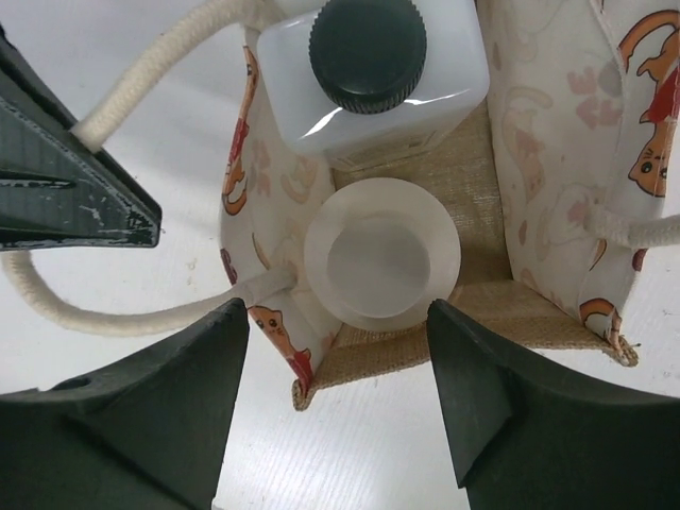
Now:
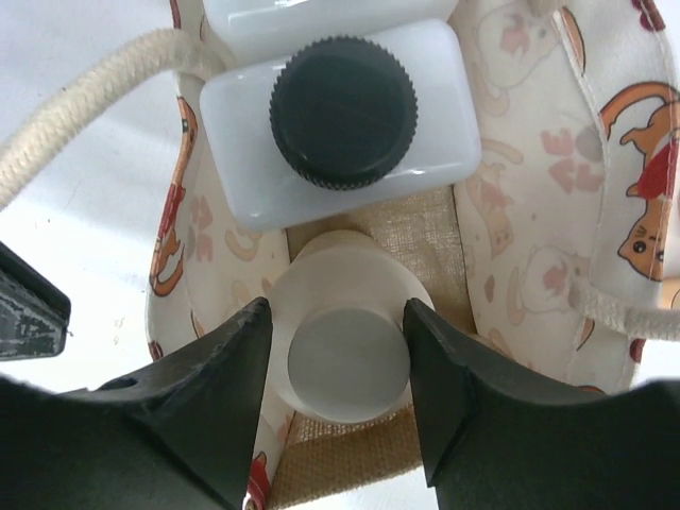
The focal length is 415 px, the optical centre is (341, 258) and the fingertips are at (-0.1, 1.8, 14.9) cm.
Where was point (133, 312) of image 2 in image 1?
[203, 256]
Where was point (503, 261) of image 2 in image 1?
[535, 205]
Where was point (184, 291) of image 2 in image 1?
[247, 216]
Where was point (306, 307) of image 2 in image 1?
[344, 226]
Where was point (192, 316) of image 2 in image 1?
[253, 237]
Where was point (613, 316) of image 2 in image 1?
[618, 231]
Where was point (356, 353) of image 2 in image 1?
[381, 257]
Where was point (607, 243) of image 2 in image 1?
[620, 170]
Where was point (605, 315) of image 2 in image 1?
[611, 231]
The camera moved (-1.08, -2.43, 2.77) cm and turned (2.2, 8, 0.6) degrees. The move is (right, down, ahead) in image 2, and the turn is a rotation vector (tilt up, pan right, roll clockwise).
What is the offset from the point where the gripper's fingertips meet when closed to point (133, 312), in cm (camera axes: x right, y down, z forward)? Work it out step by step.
Match in image 1: (203, 256)
Lens distortion: small
Corrected for the turn = (203, 256) rotated by (-2.2, -8, -0.6) degrees = (135, 274)
Parallax in y = 274 − 312 = -38 px
Pixels from centre = 274 − 258 = 16 px
Depth = (focal length × move down − pixels from centre × move ahead) / parallax = (415 × (-2.43) − 16 × 2.77) / (-38) = (-1008.45 − 44.32) / (-38) = -1052.77 / (-38) = 27.7 cm
Right of the camera ≈ -14.1 cm
Down from the camera ≈ 3.7 cm
From the fingertips = (right, down, depth) − fingertips = (-14.1, 3.7, 27.7) − (-0.1, 1.8, 14.9) = (-14.0, 1.9, 12.8) cm
Would the fingertips close on that exact spot? no
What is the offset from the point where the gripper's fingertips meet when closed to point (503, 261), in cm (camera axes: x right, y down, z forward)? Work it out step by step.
Match in image 1: (535, 205)
Lens distortion: small
Corrected for the turn = (535, 205) rotated by (-2.2, -8, -0.6) degrees = (467, 222)
Parallax in y = 222 − 261 = -39 px
Pixels from centre = 222 − 258 = -36 px
Depth = (focal length × move down − pixels from centre × move ahead) / parallax = (415 × (-2.43) − (-36) × 2.77) / (-39) = (-1008.45 − (-99.72)) / (-39) = -908.73 / (-39) = 23.3 cm
Right of the camera = (x − centre x) × depth / focal length = (503 − 341) × 23.3 / 415 = 9.1 cm
Down from the camera = (y − centre y) × depth / focal length = (261 − 258) × 23.3 / 415 = 0.2 cm
From the fingertips = (right, down, depth) − fingertips = (9.1, 0.2, 23.3) − (-0.1, 1.8, 14.9) = (9.2, -1.6, 8.4) cm
Would the fingertips close on that exact spot? no
